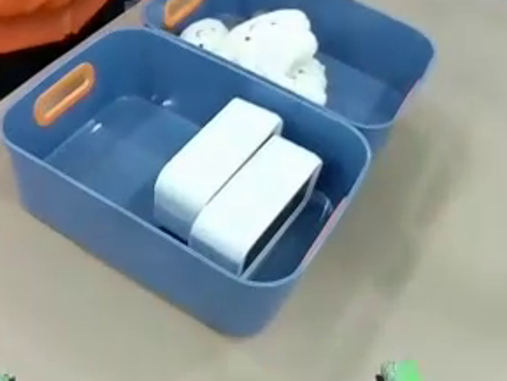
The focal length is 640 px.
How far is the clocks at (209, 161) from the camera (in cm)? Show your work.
Real span ~ 4.7 cm
Edges: (188, 142), (229, 178)
Span in pixels = sqrt((229 - 188)**2 + (178 - 142)**2) = 55 px
Distance from the camera = focal length * real span / span in pixels = 640 * 4.7 / 55 = 54.7 cm
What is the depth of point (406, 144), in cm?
68.0
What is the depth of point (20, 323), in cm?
50.2
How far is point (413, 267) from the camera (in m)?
0.58
